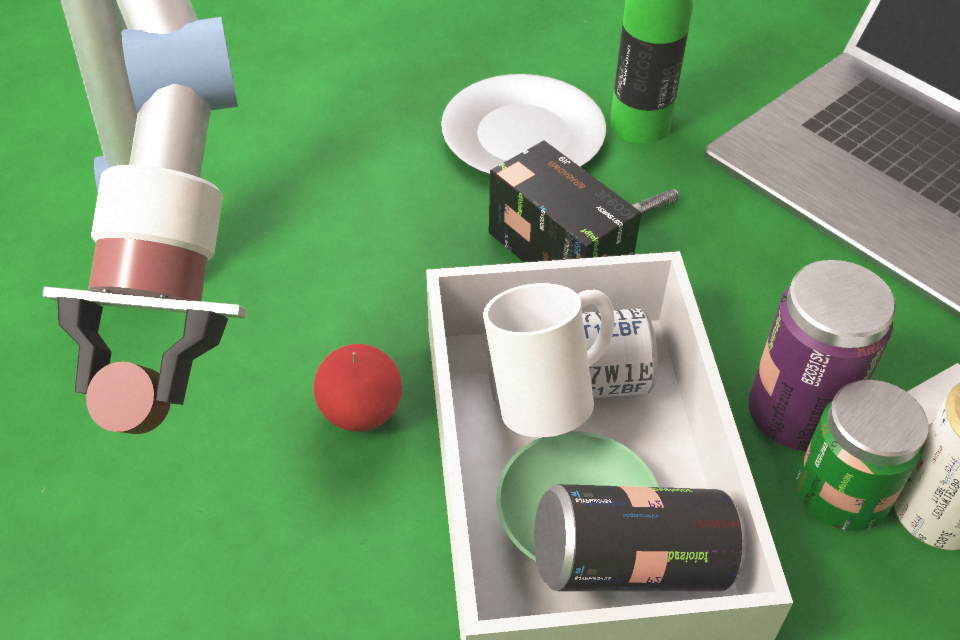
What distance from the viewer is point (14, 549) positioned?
759 millimetres

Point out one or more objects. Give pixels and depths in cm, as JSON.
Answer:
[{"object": "mug", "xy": [546, 358], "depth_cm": 71.1}, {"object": "jar", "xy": [819, 347], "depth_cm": 73.2}]

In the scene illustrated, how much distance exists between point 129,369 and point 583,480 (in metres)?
0.34

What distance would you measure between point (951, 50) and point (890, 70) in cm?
6.2

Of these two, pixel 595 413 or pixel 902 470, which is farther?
pixel 595 413

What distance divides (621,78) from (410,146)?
0.21 m

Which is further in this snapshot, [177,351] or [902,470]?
[902,470]

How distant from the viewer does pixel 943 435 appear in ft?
2.31

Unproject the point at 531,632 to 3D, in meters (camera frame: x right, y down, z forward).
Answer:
(0.031, 0.187, 0.649)

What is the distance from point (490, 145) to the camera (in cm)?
104.3

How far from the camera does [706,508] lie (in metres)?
0.69

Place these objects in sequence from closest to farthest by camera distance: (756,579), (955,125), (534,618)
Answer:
(534,618)
(756,579)
(955,125)

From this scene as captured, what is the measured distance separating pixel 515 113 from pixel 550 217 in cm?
23.5

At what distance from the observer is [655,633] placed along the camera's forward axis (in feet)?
2.20

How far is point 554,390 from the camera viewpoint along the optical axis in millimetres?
725

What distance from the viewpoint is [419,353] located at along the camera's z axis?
878 millimetres

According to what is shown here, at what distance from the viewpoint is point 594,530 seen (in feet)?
2.15

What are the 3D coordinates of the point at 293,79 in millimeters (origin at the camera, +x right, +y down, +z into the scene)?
(-192, -247, 1114)
